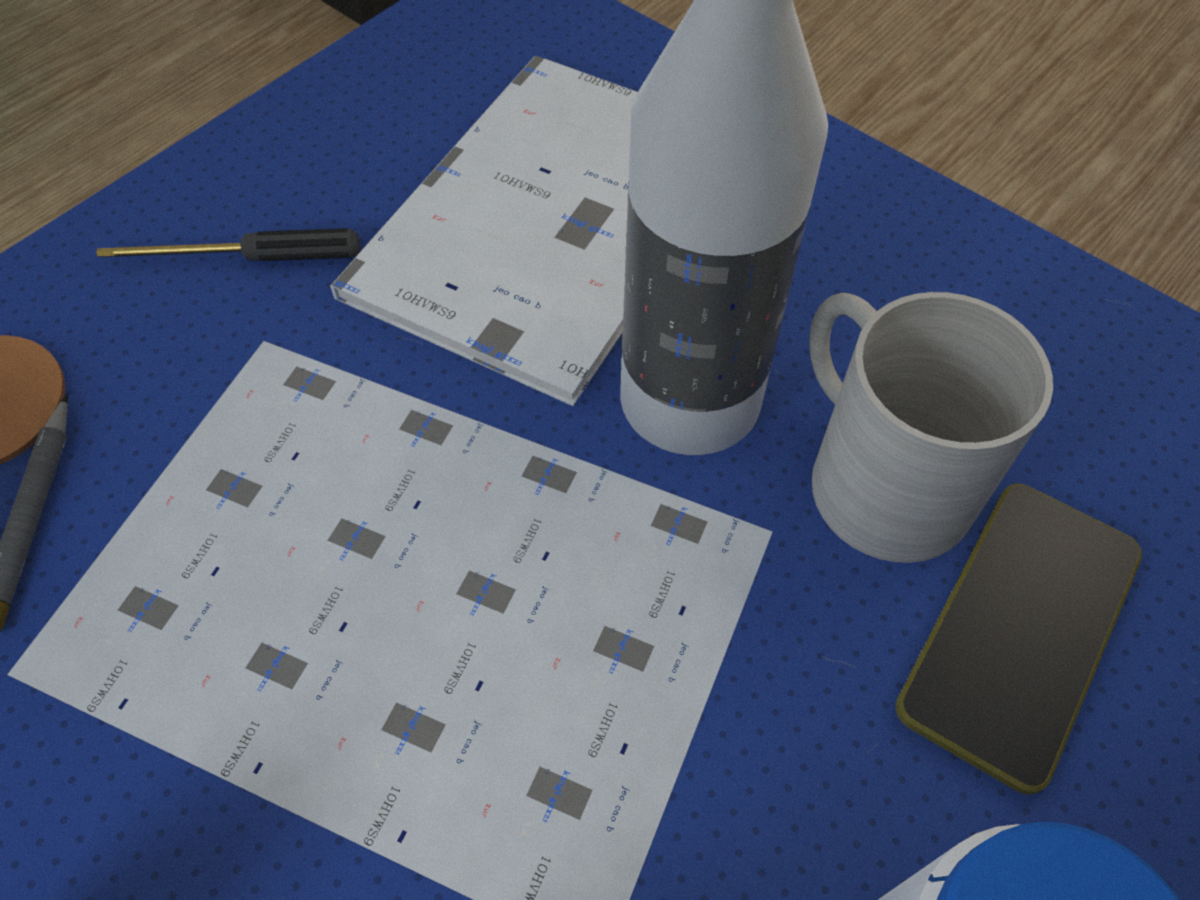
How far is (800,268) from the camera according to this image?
60.6cm

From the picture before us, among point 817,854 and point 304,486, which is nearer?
point 817,854

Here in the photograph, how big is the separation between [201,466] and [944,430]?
1.252 feet

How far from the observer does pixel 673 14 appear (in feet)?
6.421

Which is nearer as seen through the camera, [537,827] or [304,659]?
[537,827]

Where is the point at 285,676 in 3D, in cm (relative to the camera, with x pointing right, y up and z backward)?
(-14.4, -10.3, -47.3)

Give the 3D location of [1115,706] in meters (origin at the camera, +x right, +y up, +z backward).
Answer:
(0.233, -0.116, -0.467)

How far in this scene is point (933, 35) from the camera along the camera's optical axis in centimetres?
192.8

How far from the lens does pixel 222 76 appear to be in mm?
1856

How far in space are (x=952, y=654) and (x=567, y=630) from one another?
177 mm

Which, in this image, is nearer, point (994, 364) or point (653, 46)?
point (994, 364)

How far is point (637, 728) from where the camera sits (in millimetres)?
461

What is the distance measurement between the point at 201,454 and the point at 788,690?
0.318 meters

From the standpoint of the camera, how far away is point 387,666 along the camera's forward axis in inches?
18.71

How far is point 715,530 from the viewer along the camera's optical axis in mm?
514

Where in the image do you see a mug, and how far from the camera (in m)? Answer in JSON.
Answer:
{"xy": [937, 392], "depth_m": 0.513}

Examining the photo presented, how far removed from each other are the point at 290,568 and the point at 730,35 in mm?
316

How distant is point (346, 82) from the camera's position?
0.691m
